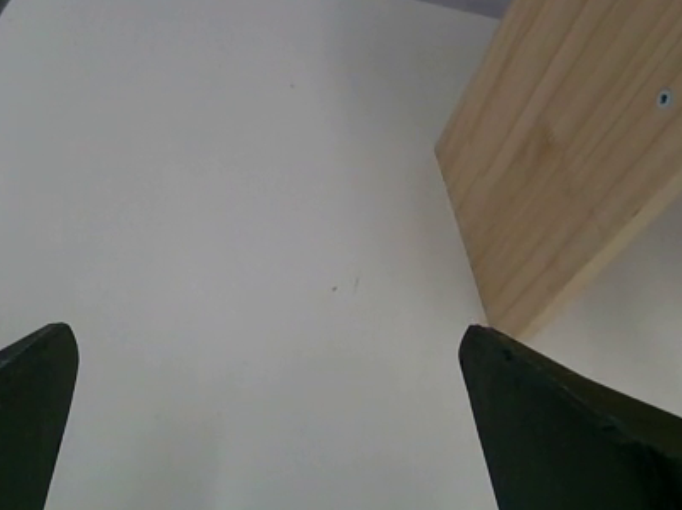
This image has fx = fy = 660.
Is the point at x=241, y=44 nearer the camera than the point at x=589, y=44 is? Answer yes or no.
no

Taking the point at x=545, y=165 as the closer one, how much farther is the point at x=248, y=124?
About 116 millimeters.

Is the point at x=526, y=221 nearer the camera than the point at x=618, y=465, or is it the reverse?
The point at x=618, y=465, I think.

Give an estimate of the distance between the point at x=618, y=465 and the point at x=241, y=44.
It comes to 583 millimeters.

